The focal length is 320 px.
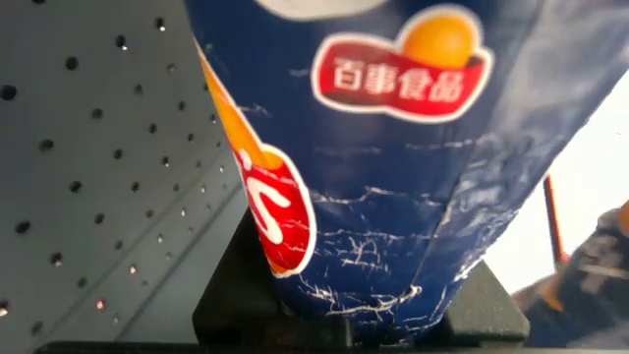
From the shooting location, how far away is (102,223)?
0.563ft

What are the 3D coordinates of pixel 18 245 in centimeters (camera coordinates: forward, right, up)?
(13.5, -12.5, -2.7)

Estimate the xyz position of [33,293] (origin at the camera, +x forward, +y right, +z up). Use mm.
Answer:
(148, -130, -52)

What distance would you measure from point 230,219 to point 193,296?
74mm

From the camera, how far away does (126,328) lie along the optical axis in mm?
215

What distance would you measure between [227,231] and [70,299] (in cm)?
12.9

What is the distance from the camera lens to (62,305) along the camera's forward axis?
0.538ft

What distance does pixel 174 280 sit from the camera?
24.3cm

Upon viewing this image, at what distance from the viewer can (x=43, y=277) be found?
0.493 feet

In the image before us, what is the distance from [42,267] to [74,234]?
0.061ft

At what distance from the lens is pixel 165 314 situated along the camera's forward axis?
0.230 metres

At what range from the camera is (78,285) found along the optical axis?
17.2 cm

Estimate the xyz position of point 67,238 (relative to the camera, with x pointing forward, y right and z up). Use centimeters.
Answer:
(15.5, -12.0, -2.8)

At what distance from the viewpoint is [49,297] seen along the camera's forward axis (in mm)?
156

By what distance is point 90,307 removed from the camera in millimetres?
182
